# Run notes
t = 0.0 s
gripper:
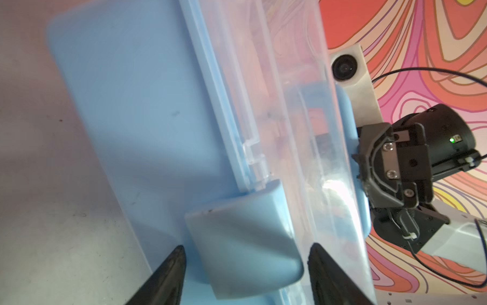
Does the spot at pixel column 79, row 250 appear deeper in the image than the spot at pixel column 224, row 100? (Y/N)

Y

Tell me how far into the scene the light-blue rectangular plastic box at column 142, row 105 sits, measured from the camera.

8.4 cm

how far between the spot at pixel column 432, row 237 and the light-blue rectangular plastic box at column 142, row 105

32.8 cm

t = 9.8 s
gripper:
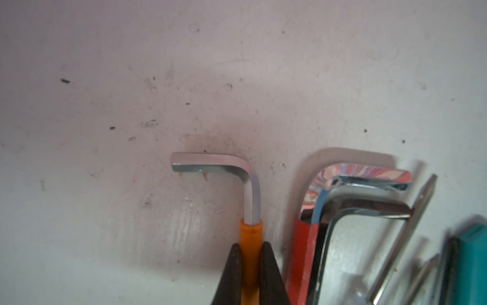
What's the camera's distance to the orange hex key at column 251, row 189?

8.9 cm

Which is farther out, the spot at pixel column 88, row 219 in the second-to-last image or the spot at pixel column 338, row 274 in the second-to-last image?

The spot at pixel column 88, row 219 in the second-to-last image

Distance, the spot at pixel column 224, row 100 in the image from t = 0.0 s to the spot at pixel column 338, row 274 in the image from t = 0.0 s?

8.3 cm

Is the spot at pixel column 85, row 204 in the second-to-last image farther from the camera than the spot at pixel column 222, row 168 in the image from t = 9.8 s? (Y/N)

Y

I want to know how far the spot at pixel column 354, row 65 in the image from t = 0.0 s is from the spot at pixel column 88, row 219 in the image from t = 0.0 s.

24.9 cm

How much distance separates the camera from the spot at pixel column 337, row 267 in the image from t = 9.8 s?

10.1 cm

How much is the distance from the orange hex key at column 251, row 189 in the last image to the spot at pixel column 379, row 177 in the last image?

6.4 cm

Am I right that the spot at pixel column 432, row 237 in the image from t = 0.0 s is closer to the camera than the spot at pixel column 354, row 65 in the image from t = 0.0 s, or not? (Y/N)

N

